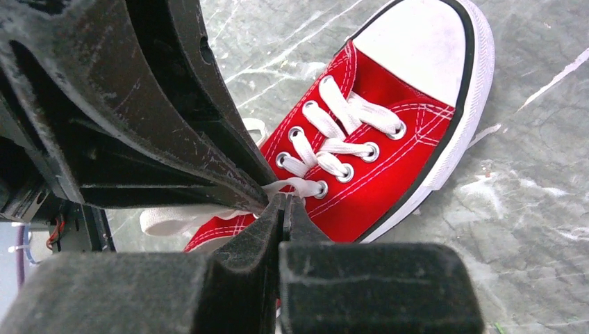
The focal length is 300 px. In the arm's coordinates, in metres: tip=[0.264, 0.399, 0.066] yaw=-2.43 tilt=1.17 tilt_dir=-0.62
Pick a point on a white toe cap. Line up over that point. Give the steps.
White toe cap: pixel (414, 40)
Spot straight below the gripper: (331, 212)
Gap right in the picture ≈ 0.064 m
Gap up in the picture ≈ 0.074 m
Picture right, in the arm's axes = (cos(yaw), sin(yaw)) = (cos(-2.43), sin(-2.43)) = (-0.757, -0.653)
Picture up, in the arm's axes = (-sin(yaw), cos(yaw)) = (0.653, -0.757)
Move = gap right × picture right + gap up × picture up = 0.064 × (-0.757, -0.653) + 0.074 × (0.653, -0.757) = (0.000, -0.098) m
Goal = tip + move = (0.264, 0.399) + (0.000, -0.098) = (0.264, 0.301) m
Length of the move = √(0.000² + (-0.098)²) = 0.098 m
Lined up already (within 0.02 m)? 0.098 ≥ 0.02, so no
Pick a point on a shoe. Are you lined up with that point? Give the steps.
Shoe: pixel (364, 147)
Spot straight below the gripper: (331, 212)
Gap right in the picture ≈ 0.036 m
Gap up in the picture ≈ 0.025 m
Picture right, in the arm's axes = (cos(yaw), sin(yaw)) = (cos(-2.43), sin(-2.43)) = (-0.757, -0.653)
Picture up, in the arm's axes = (-sin(yaw), cos(yaw)) = (0.653, -0.757)
Move = gap right × picture right + gap up × picture up = 0.036 × (-0.757, -0.653) + 0.025 × (0.653, -0.757) = (-0.011, -0.042) m
Goal = tip + move = (0.264, 0.399) + (-0.011, -0.042) = (0.253, 0.357) m
Length of the move = √((-0.011)² + (-0.042)²) = 0.043 m
Lined up (within 0.02 m)? 0.043 ≥ 0.02, so no
